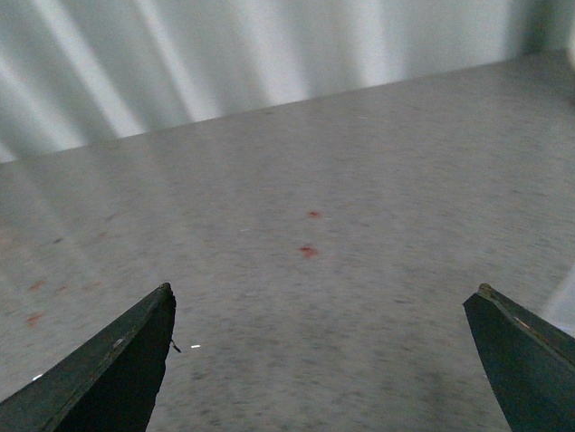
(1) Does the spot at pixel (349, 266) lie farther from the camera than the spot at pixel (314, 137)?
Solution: no
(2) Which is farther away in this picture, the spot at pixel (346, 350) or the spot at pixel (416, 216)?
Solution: the spot at pixel (416, 216)
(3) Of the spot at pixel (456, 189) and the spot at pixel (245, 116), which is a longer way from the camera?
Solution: the spot at pixel (245, 116)
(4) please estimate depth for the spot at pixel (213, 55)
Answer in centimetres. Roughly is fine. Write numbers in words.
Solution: fifty-five centimetres
